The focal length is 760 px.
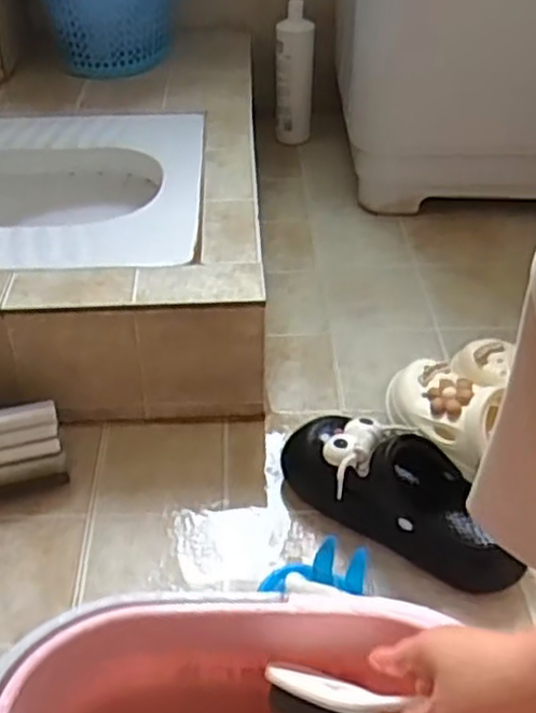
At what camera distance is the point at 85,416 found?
3.148 ft

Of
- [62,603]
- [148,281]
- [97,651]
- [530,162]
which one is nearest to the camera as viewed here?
[97,651]

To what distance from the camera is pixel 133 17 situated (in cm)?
130.7

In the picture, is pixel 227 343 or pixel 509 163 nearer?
pixel 227 343

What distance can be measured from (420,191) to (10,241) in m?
0.668

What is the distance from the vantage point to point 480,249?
120.9cm

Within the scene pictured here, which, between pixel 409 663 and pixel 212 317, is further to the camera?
pixel 212 317

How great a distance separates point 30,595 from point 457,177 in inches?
34.55

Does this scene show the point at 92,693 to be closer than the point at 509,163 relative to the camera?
Yes

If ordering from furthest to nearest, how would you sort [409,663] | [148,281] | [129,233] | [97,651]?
[129,233]
[148,281]
[97,651]
[409,663]

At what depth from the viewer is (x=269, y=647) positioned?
575 mm

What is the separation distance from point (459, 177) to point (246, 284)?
0.522 meters

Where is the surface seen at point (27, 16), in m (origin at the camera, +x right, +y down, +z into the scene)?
(-0.474, -0.672, 1.409)

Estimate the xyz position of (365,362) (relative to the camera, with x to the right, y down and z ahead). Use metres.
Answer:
(0.130, 0.005, 1.052)

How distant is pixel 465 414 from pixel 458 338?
21.2cm

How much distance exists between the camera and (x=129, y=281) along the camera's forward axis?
0.875 metres

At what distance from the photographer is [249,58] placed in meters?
1.403

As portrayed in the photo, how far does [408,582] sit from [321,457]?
147mm

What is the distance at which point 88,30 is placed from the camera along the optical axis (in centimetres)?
129.9

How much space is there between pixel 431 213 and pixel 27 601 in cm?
85.8

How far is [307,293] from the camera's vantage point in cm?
113.2

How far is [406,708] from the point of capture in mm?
482

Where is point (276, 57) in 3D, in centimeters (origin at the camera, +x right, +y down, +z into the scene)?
(1.7, -58.9, 144.3)
